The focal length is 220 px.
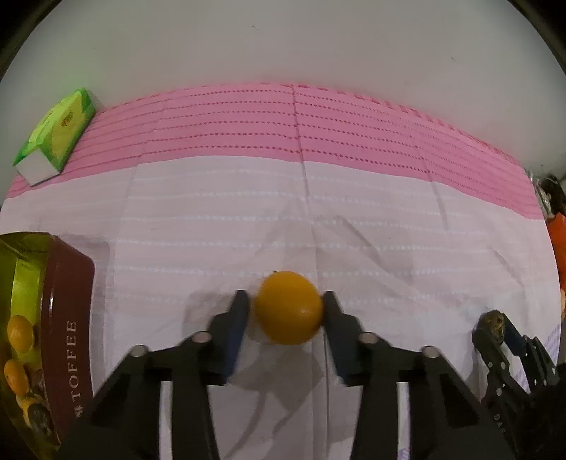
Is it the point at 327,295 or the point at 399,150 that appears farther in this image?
the point at 399,150

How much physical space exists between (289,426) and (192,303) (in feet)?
0.32

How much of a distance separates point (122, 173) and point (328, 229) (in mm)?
192

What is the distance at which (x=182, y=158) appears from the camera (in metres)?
0.17

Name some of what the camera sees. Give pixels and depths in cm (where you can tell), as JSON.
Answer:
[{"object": "pink-and-white cloth", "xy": [318, 198], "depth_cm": 16.0}, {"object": "orange fruit", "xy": [288, 308], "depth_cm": 9.9}, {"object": "green box", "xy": [57, 134]}, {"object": "open toffee tin", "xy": [71, 318]}]

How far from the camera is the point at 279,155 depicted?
17.5 centimetres

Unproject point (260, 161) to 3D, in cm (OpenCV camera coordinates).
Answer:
(-1.9, -6.3, 16.9)

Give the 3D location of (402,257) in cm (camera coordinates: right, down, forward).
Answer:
(8.9, 1.4, 14.6)

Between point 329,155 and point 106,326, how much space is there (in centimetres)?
22.6

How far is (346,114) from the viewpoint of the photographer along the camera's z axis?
0.21m

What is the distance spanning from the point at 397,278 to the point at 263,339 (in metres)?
0.10

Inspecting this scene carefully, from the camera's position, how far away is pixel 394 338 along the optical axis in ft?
0.40

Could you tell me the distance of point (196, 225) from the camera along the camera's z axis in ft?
0.47

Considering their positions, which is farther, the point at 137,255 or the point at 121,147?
the point at 121,147

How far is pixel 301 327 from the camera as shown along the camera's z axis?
0.10 metres

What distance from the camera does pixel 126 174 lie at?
0.513 feet

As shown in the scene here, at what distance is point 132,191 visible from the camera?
0.15 metres

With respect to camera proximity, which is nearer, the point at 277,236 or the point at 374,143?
the point at 277,236
